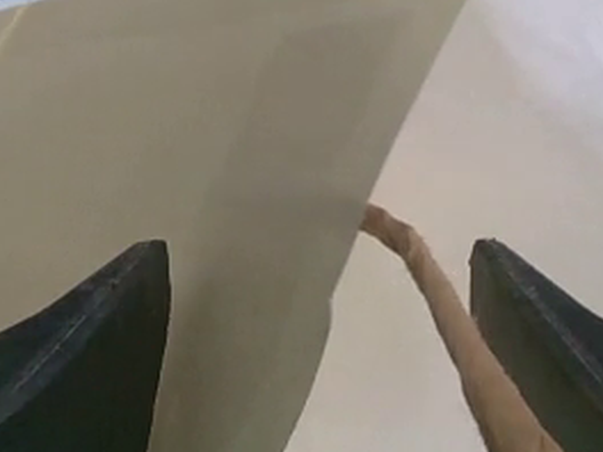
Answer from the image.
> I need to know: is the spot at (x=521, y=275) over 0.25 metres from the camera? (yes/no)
no
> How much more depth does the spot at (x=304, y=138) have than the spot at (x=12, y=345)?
approx. 0.065 metres
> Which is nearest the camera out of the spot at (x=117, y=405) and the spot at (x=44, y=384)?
the spot at (x=44, y=384)
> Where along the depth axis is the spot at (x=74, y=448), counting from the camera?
approx. 0.093 metres
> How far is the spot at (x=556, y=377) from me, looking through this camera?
approx. 0.092 metres
